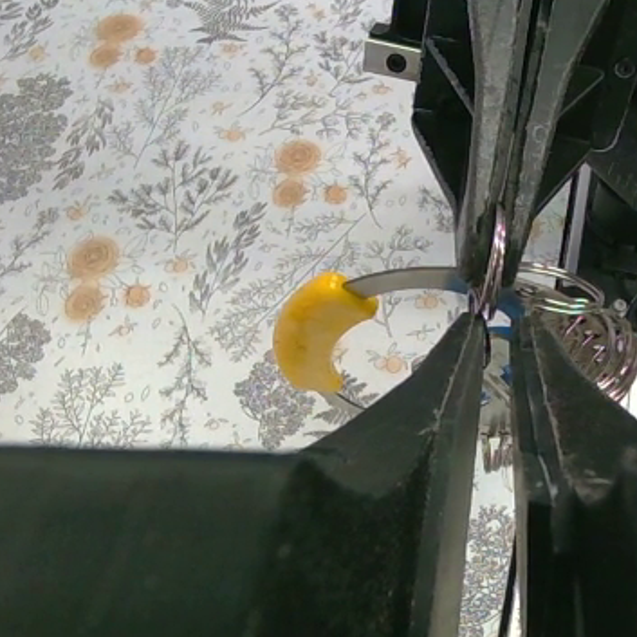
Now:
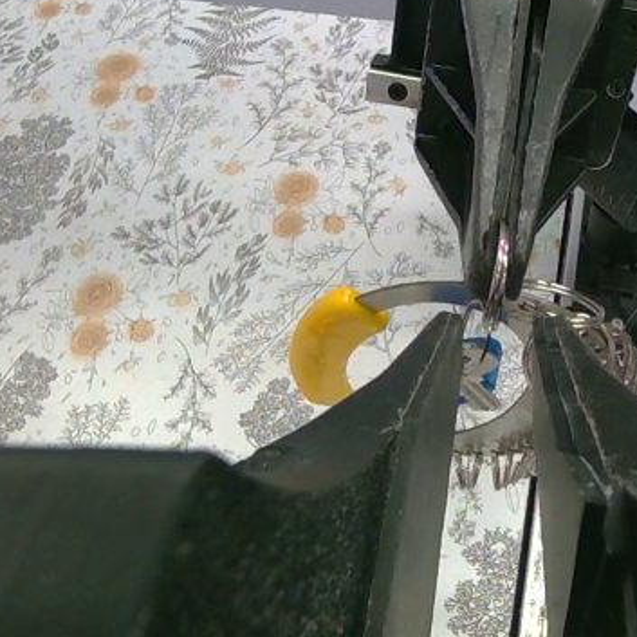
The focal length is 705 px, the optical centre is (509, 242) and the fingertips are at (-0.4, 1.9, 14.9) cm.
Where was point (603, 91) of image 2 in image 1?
[611, 70]
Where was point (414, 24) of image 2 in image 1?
out of view
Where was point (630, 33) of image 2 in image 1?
out of view
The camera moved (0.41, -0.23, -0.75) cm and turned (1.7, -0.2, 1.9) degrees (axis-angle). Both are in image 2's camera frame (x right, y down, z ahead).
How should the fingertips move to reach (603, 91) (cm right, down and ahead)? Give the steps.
Same point in image 1: (611, 70)
Lens distortion: small
Corrected for the turn = (611, 70) rotated by (-1.7, 0.2, -1.9) degrees = (607, 89)
Disparity in x = 607 - 603 = 4 px, too small to triangulate
Depth by eye ≈ 20.4 cm
Right of the camera = (x - centre x) * depth / focal length = (603 - 509) * 20.4 / 705 = 2.7 cm
Down from the camera = (y - centre y) * depth / focal length = (91 - 242) * 20.4 / 705 = -4.4 cm
Offset = (right, down, depth) - fingertips = (2.7, -4.4, 20.4) - (-0.4, 1.9, 14.9) = (3.1, -6.3, 5.5) cm
If I closed now, would that point be between the fingertips? no
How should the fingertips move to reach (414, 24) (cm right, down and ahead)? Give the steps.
Same point in image 1: out of view, so can't triangulate
Depth by eye ≈ 21.4 cm
Right of the camera = (x - centre x) * depth / focal length = (414 - 509) * 21.4 / 705 = -2.9 cm
Down from the camera = (y - centre y) * depth / focal length = (24 - 242) * 21.4 / 705 = -6.6 cm
Offset = (right, down, depth) - fingertips = (-2.9, -6.6, 21.4) - (-0.4, 1.9, 14.9) = (-2.5, -8.5, 6.5) cm
If I closed now, would that point be between the fingertips? no
